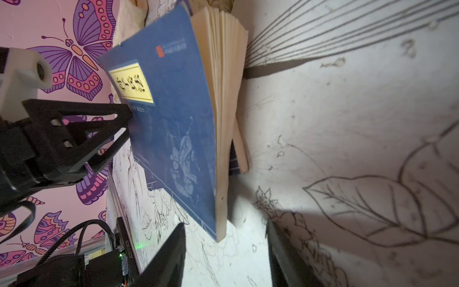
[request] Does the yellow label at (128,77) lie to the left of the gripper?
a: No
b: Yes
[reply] b: Yes
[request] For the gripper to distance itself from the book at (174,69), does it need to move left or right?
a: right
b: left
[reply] a: right
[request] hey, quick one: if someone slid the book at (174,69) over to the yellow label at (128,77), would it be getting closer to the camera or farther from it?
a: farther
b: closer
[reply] a: farther
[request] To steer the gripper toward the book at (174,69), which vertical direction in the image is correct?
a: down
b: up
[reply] b: up
